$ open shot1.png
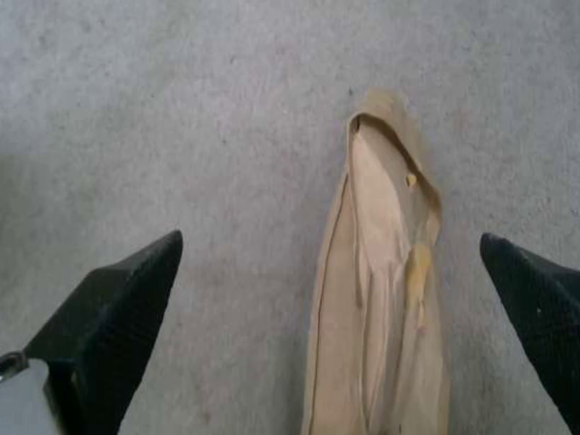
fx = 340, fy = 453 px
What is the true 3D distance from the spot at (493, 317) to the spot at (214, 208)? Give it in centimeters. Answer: 18.3 centimetres
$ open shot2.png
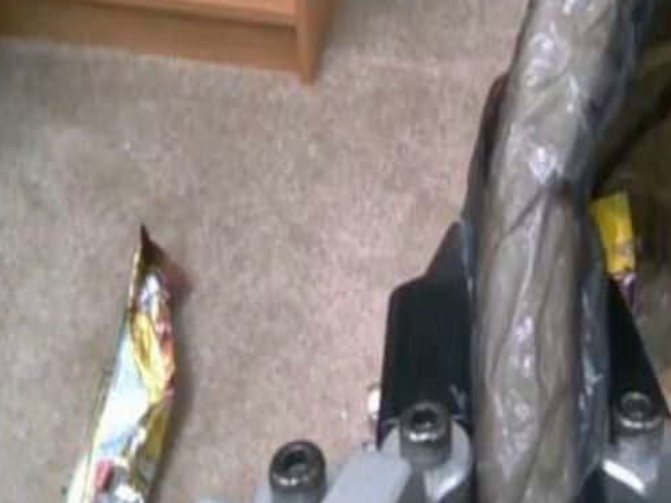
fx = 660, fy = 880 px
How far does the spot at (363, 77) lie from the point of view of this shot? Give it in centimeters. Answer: 80.6 centimetres
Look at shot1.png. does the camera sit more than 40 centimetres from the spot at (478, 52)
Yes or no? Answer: no
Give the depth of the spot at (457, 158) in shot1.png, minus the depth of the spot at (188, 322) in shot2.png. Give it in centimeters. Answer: -38.3 centimetres
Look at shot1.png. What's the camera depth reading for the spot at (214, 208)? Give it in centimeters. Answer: 23.2 centimetres
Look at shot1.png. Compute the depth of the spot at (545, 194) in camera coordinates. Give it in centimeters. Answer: 23.0 centimetres
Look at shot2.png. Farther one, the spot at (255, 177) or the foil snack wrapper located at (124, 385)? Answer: the spot at (255, 177)
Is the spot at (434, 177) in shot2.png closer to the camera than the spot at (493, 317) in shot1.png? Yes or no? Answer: no
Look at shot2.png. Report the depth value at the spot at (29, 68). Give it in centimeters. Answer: 82.5 centimetres
